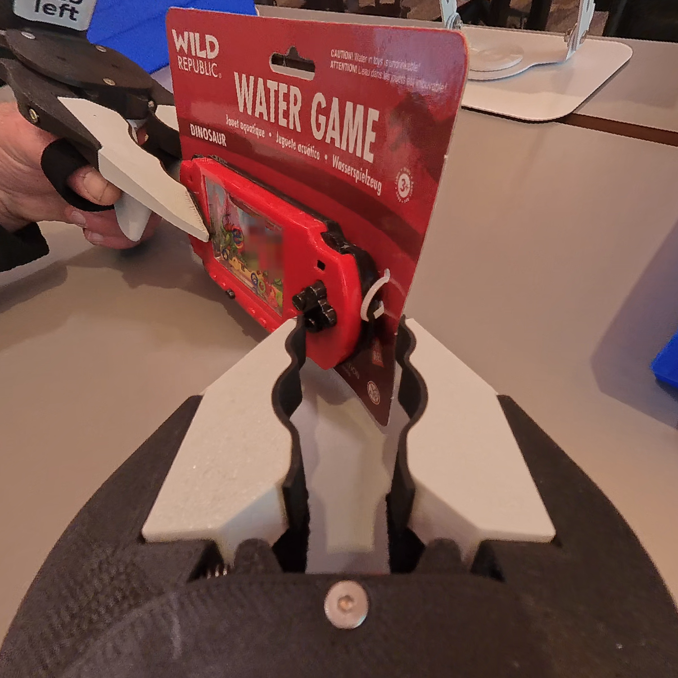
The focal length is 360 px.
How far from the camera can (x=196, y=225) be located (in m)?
0.202

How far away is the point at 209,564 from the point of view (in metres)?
0.059

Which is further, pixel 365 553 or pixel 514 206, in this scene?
pixel 514 206

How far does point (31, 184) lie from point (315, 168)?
8.81 inches

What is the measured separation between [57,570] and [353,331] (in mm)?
107

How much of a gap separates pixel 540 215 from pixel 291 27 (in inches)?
7.77

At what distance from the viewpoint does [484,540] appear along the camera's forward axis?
0.060 m

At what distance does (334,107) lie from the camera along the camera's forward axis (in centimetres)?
12.9

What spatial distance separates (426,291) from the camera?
23.1 centimetres

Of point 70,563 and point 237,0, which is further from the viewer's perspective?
point 237,0

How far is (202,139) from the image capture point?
0.677 ft

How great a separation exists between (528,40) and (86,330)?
524 millimetres

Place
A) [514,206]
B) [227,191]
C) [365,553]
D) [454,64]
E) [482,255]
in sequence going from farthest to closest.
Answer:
[514,206]
[482,255]
[227,191]
[365,553]
[454,64]

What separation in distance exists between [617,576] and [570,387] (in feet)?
0.474

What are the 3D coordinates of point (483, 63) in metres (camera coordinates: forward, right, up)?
(0.375, 0.148, 0.278)

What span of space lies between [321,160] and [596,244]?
19.1 centimetres

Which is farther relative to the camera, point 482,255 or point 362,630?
point 482,255

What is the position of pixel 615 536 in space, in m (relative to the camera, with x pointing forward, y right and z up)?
(0.059, 0.048, -0.034)

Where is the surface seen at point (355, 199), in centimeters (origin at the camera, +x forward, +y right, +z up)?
(13.4, 0.7, 5.0)

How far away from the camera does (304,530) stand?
0.163m

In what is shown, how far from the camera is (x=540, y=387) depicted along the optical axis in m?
0.180

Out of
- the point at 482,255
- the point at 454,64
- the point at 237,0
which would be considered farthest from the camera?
the point at 237,0

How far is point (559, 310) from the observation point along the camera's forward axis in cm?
20.5
